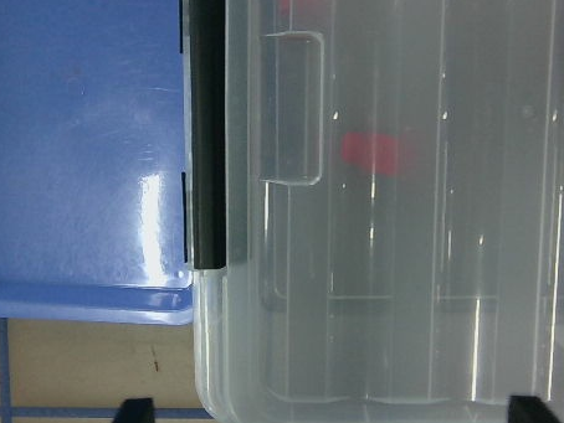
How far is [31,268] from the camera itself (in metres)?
0.512

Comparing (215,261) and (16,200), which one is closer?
(215,261)

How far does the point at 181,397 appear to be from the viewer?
529 mm

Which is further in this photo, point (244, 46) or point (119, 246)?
point (119, 246)

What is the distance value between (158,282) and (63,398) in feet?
0.462

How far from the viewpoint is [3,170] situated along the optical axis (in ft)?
1.640

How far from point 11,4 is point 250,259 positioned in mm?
323

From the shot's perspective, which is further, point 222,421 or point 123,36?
point 123,36

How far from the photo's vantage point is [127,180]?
49.9 centimetres

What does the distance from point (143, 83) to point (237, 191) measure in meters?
0.207

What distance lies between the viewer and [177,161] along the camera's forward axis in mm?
496

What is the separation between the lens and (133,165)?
497 mm

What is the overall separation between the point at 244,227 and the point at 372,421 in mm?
137

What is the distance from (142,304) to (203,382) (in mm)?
177

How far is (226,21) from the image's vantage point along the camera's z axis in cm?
31.4

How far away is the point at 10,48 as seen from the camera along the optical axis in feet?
1.590

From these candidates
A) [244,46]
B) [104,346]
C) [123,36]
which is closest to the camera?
[244,46]

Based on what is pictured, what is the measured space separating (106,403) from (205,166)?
311 mm

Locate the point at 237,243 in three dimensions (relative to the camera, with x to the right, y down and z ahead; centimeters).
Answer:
(-2.5, 1.9, 33.2)

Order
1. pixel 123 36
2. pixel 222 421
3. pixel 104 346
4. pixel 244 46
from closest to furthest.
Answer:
1. pixel 244 46
2. pixel 222 421
3. pixel 123 36
4. pixel 104 346

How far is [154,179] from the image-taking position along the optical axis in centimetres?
49.8

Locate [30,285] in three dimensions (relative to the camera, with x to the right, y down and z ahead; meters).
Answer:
(-0.222, 0.066, 0.513)

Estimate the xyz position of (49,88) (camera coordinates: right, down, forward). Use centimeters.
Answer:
(-19.8, -10.5, 48.9)
